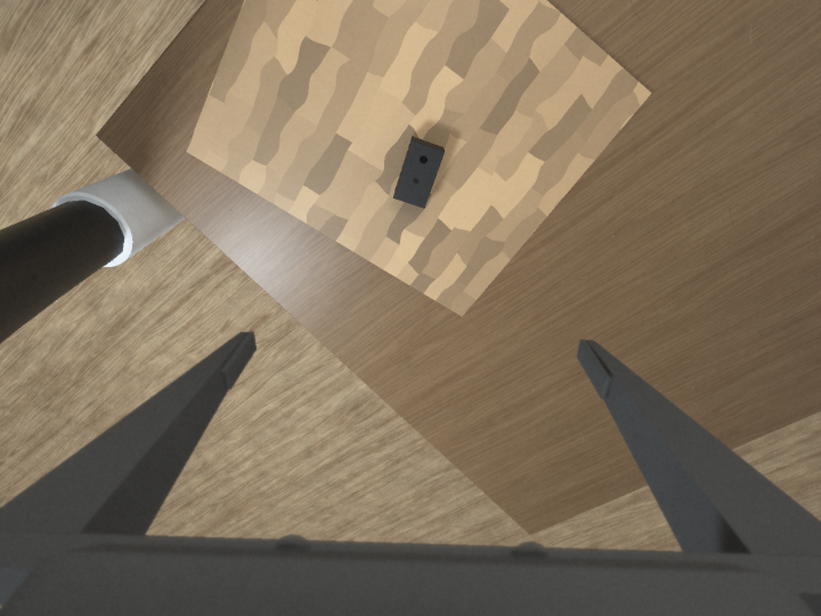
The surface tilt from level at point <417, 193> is 0°.
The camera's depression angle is 60°.
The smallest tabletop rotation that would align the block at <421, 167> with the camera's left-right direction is 72°.
